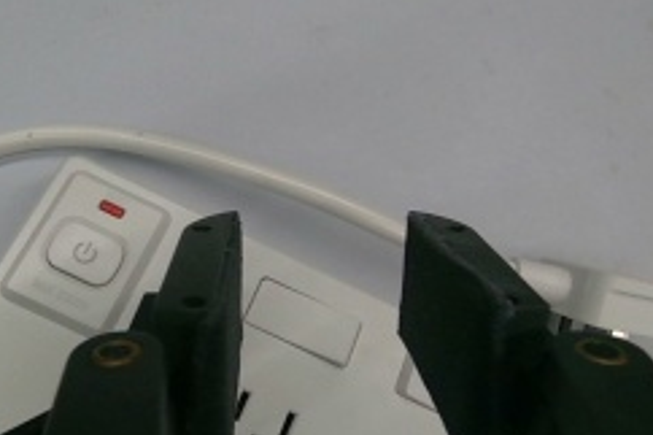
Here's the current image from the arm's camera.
Is the power button at x=87, y=252 small enough across to fit a 3 centimeters opening? True or false? True
How far is the power button at x=87, y=252 from where the picture was taken? 14.8 centimeters
